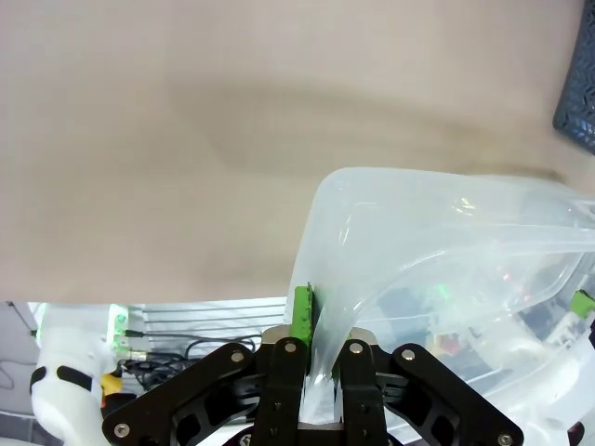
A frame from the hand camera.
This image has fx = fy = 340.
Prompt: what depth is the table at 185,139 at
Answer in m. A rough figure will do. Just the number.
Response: 0.29

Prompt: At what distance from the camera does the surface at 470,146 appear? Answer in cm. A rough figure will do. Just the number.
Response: 37

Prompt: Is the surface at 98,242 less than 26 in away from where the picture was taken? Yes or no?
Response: yes

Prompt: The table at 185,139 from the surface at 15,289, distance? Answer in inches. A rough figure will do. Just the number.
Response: 12

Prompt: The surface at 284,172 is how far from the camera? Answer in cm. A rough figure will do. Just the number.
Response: 33

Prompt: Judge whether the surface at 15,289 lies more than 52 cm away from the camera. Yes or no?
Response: no

